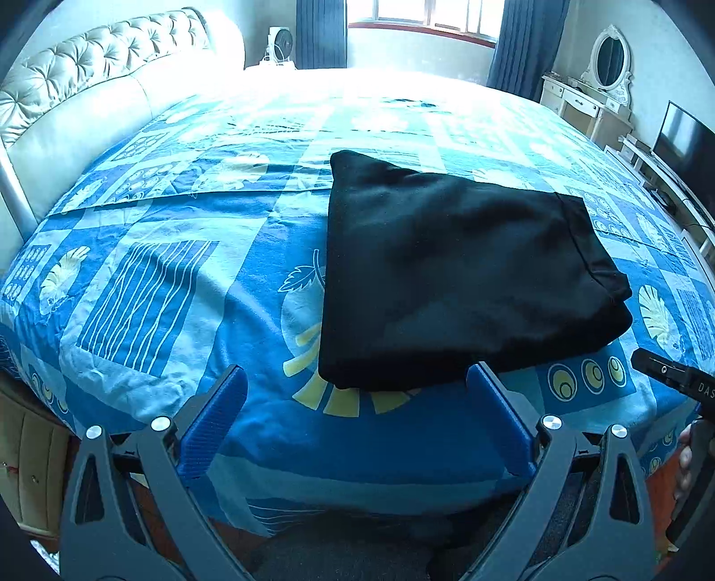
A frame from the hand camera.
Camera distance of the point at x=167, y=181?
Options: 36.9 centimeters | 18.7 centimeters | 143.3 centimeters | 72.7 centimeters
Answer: 36.9 centimeters
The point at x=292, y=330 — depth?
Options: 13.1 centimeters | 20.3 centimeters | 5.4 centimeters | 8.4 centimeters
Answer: 20.3 centimeters
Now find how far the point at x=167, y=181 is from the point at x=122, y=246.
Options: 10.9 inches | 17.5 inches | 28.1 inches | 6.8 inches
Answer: 6.8 inches
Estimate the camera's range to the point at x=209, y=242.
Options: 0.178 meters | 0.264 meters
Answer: 0.264 meters
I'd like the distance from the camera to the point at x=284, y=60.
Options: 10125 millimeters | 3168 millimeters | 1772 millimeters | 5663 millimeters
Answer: 1772 millimeters
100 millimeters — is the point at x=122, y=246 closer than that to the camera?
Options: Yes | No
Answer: No
